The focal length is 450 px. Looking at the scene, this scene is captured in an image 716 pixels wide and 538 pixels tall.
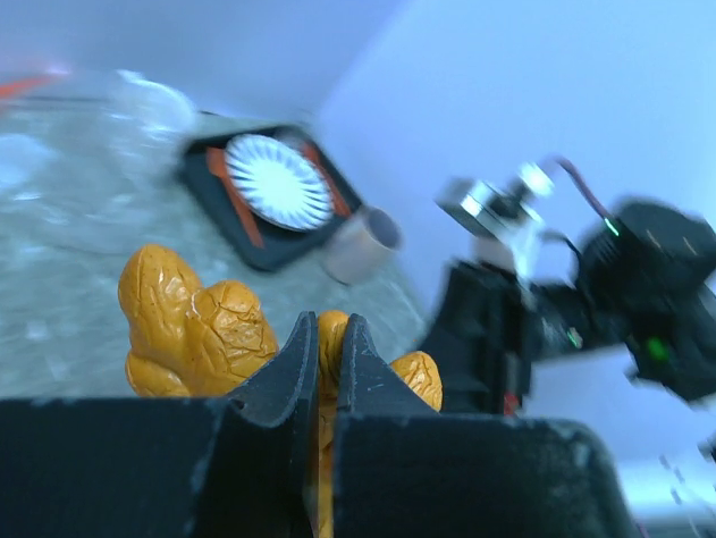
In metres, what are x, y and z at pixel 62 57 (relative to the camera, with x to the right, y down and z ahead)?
(-0.368, -0.264, 0.549)

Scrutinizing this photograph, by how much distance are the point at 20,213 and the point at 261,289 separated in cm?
29.4

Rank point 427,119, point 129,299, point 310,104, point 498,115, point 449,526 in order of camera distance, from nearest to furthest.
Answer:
point 449,526 < point 129,299 < point 498,115 < point 427,119 < point 310,104

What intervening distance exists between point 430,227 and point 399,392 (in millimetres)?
818

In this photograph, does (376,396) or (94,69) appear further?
(94,69)

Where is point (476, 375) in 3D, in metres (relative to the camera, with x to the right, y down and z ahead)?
(0.081, 0.073, 0.305)

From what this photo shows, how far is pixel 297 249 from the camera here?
0.728 meters

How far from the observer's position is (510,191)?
0.283m

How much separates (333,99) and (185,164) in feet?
1.284

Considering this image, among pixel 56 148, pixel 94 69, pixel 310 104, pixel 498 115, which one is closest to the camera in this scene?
pixel 56 148

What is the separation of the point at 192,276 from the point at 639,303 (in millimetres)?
290

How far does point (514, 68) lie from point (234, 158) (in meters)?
0.483

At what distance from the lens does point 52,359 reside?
42.7 cm

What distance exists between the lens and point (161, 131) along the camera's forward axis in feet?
1.704

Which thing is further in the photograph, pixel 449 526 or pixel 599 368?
pixel 599 368

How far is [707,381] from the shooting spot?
11.82 inches

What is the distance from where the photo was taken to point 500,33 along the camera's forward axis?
0.724m

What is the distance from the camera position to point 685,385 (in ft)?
1.009

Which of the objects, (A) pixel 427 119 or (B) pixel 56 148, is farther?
(A) pixel 427 119

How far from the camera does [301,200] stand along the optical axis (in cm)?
79.1

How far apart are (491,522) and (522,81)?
0.811 meters

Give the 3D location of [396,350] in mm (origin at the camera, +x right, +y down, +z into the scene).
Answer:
(66, 138, 759)

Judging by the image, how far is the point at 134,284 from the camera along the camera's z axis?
15.2 cm
